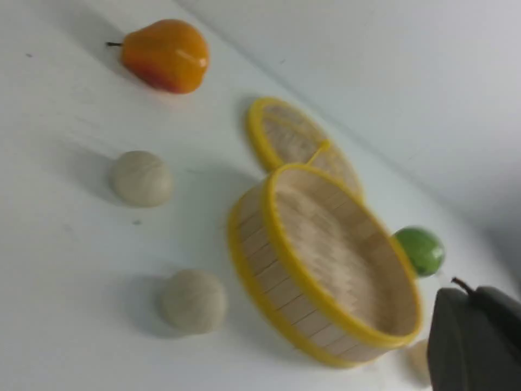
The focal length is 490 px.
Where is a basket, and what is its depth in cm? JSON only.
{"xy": [268, 278], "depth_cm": 42.1}
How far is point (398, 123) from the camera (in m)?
0.975
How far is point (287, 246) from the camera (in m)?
0.409
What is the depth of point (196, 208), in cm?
48.9
